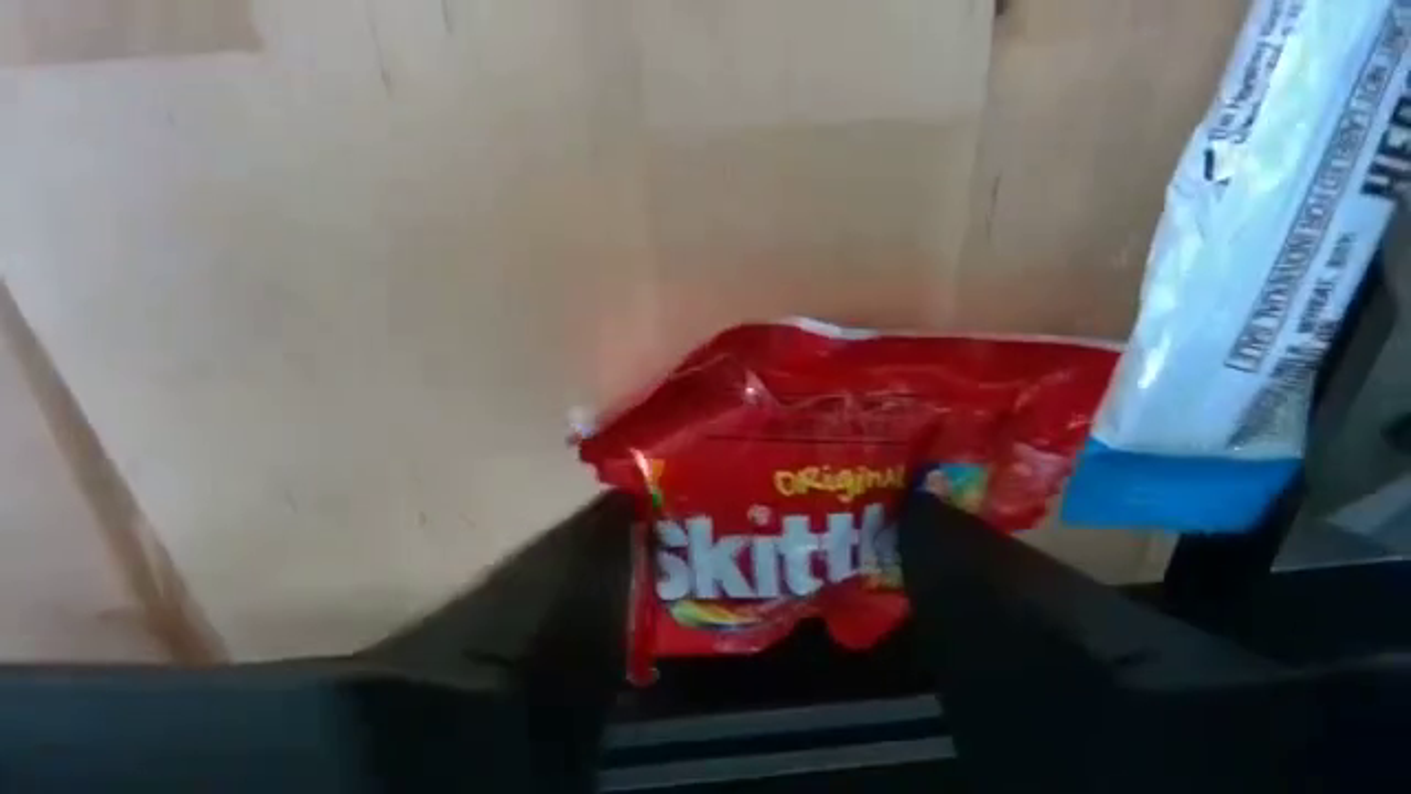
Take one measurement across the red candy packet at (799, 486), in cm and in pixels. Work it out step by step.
Actual size ≈ 6.4 cm
Edges: (642, 510), (1080, 444)
Apparent size = √((1080 − 642)² + (510 − 444)²) = 443 px
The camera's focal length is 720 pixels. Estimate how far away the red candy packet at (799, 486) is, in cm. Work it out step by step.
Distance = focal length × actual size / apparent size = 720 × 6.4 / 443 = 10.4 cm
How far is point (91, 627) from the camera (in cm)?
13.4
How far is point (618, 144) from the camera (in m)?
0.10
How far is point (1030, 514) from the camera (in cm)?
10.7
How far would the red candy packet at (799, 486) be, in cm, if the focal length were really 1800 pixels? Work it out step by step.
Distance = focal length × actual size / apparent size = 1800 × 6.4 / 443 = 26.0 cm
